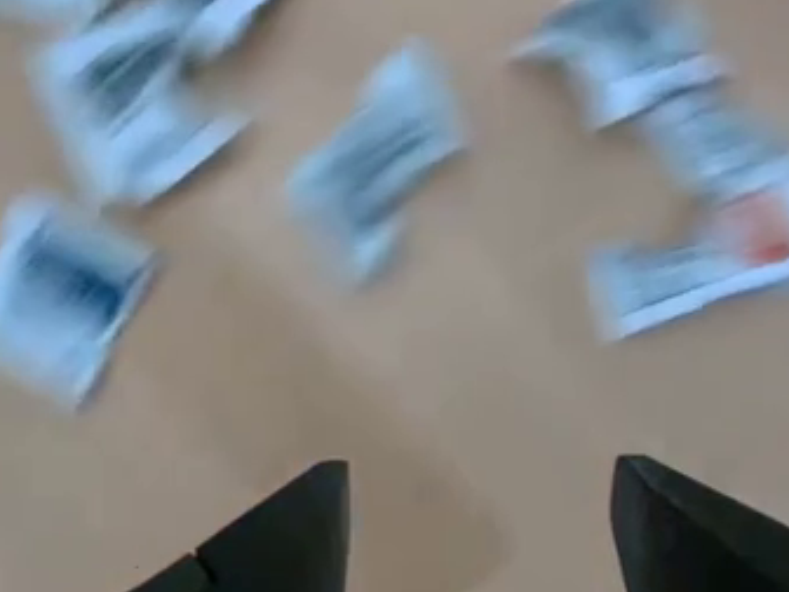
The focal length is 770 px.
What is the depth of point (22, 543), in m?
0.230
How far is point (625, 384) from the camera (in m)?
0.209
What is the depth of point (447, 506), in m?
0.214
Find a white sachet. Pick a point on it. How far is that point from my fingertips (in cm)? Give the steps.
Where the fingertips would meet: pixel (478, 487), depth: about 10.9 cm
White sachet: pixel (351, 184), depth: about 21.0 cm
Ahead = object depth - fingertip depth = 21.0 - 10.9 = 10.1 cm
Right of the fingertips: about -2.5 cm
Down from the fingertips: about -6.6 cm
Distance = sqrt(ahead^2 + right^2 + down^2) = sqrt(10.1^2 + (-2.5)^2 + (-6.6)^2) = 12.3 cm
